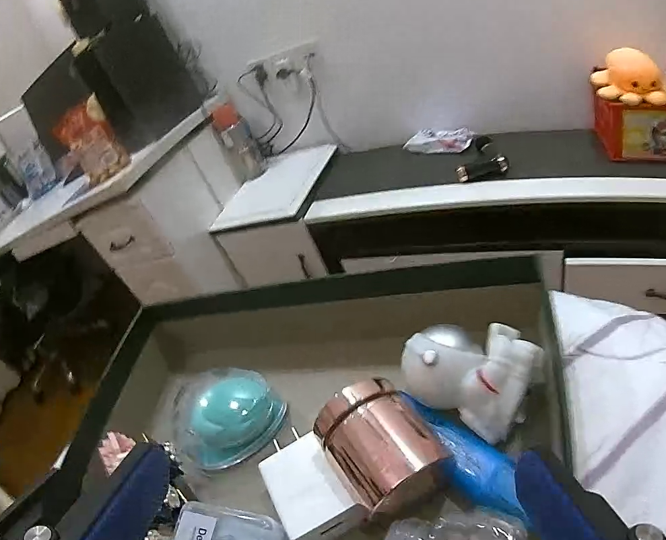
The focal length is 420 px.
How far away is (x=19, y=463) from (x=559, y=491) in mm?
2144

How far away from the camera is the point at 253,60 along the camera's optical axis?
1177 mm

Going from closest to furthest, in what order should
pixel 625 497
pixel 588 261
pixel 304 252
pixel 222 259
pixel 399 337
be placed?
pixel 625 497 → pixel 399 337 → pixel 588 261 → pixel 304 252 → pixel 222 259

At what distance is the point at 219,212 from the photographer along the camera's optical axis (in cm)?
123.6

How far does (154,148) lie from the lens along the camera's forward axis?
100.5cm

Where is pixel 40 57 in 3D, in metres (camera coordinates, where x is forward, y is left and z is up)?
(1.282, 1.241, 0.977)

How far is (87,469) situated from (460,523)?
23.2cm

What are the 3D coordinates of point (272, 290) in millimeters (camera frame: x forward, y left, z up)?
(256, 38, -12)

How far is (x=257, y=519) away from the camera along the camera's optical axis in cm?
16.3

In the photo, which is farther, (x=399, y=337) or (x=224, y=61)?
(x=224, y=61)

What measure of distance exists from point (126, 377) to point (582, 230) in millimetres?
929

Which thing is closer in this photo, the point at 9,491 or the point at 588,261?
the point at 588,261

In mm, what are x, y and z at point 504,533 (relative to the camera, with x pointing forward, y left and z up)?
(133, -70, -105)

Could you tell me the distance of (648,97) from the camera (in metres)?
0.690

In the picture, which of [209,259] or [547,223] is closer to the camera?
[547,223]

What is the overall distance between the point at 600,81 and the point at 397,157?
610mm

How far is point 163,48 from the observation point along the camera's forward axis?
107.1 cm

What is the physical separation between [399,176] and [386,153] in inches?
6.63

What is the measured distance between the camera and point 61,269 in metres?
1.623

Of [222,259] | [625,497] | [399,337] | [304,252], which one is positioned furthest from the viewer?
[222,259]

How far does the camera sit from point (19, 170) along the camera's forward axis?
1.746 m

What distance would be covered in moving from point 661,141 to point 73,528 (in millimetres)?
1155

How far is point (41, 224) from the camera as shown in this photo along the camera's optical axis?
111.5cm
